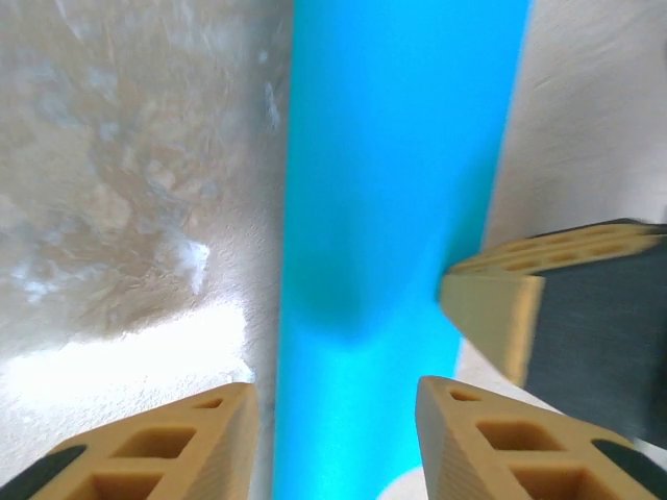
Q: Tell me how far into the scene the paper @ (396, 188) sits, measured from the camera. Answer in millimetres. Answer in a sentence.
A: Along the camera's viewing axis, the paper @ (396, 188) is 126 mm out.
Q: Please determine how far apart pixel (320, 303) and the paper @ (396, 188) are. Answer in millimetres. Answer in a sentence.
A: Taking depth into account, pixel (320, 303) and the paper @ (396, 188) are 43 mm apart.
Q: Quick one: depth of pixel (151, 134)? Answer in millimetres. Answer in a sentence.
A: The estimated depth of pixel (151, 134) from the camera is 92 mm.
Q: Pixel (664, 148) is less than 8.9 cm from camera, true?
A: no
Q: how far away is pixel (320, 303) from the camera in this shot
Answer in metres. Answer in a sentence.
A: The estimated depth of pixel (320, 303) from the camera is 0.128 m.
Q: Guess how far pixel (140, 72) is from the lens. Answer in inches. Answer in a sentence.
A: Seen from the camera, pixel (140, 72) lies at a depth of 3.4 in.
